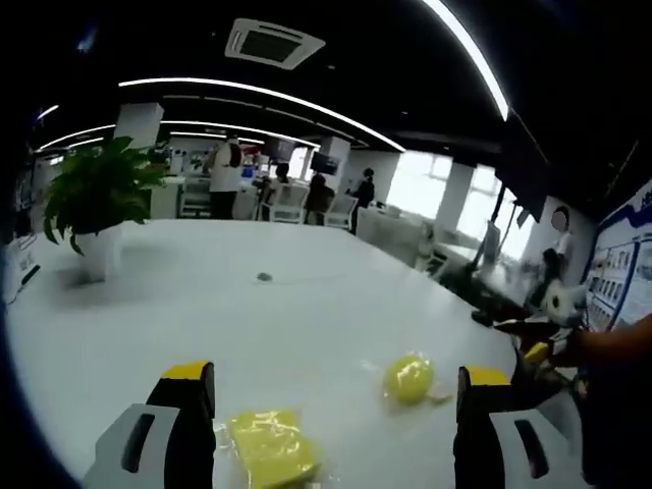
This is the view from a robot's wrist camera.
Of the square yellow block at 270,446 and point 467,137, which lies nearer to the camera?
Options: point 467,137 | the square yellow block at 270,446
Answer:
the square yellow block at 270,446
Of point 364,334 and point 270,428, which lies nearer to the camera?
Options: point 364,334 | point 270,428
Answer:
point 270,428
Of point 166,368 and point 226,124, which lies nearer to the camera?
Options: point 226,124 | point 166,368
Answer:
point 166,368
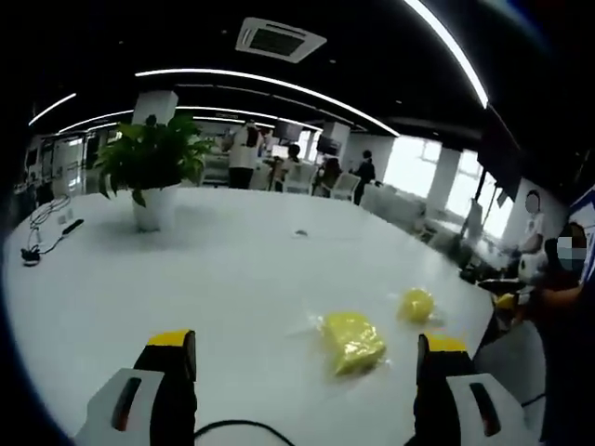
Of the squarish block at 350,338 and point 414,300, which lies nearer to the camera?
Options: point 414,300 | the squarish block at 350,338
Answer:
the squarish block at 350,338
Of the round block at 416,303 and point 223,83, which lies nearer to the camera?
Options: the round block at 416,303 | point 223,83
Answer:
the round block at 416,303
Of point 398,319 and point 173,217, which lies nearer to the camera?
Options: point 173,217 | point 398,319
Answer:
point 398,319
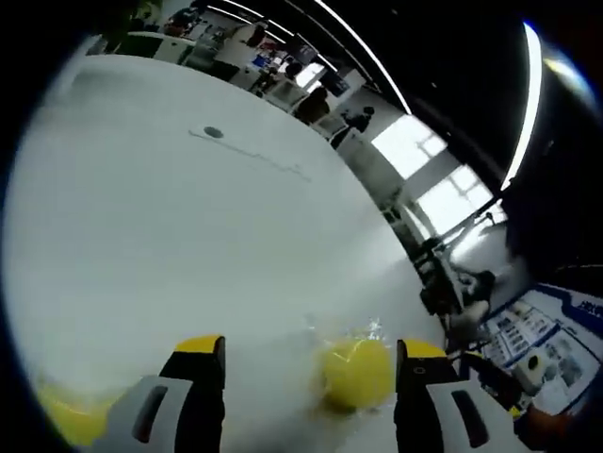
Of point 188,160 and the round yellow silicone block at 356,373, which lies nearer to the camera?
Options: the round yellow silicone block at 356,373 | point 188,160
Answer:
the round yellow silicone block at 356,373
Of point 322,93 and point 371,135, which lies nearer to the camera?
Options: point 371,135 | point 322,93
Answer:
point 322,93
Of point 283,131 and point 290,412, which lies nearer to the camera?
Options: point 290,412 | point 283,131
Answer:
point 290,412
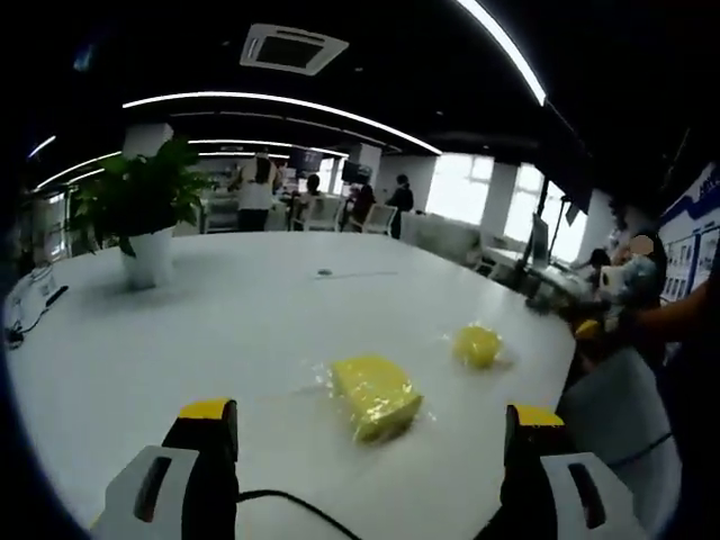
Of the block at 376,394 and point 280,487, which lies nearer to the camera?
Options: the block at 376,394 | point 280,487
Answer:
point 280,487
Of point 386,149 and point 414,415, which lies nearer to the camera?
Options: point 386,149 | point 414,415
Answer:
point 414,415
Of point 411,219 and point 494,477, which lies nearer to the camera?
Options: point 411,219 | point 494,477
Answer:
point 494,477
